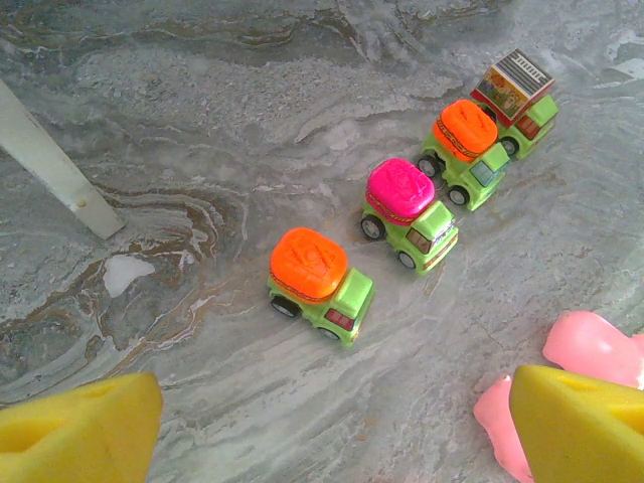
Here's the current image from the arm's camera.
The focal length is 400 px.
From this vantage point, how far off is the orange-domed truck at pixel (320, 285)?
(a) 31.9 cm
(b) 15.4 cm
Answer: b
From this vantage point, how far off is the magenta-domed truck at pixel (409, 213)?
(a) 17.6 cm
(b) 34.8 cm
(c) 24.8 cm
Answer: a
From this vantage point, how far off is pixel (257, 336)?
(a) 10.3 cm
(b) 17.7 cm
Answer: b
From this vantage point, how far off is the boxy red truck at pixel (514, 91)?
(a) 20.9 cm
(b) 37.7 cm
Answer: a
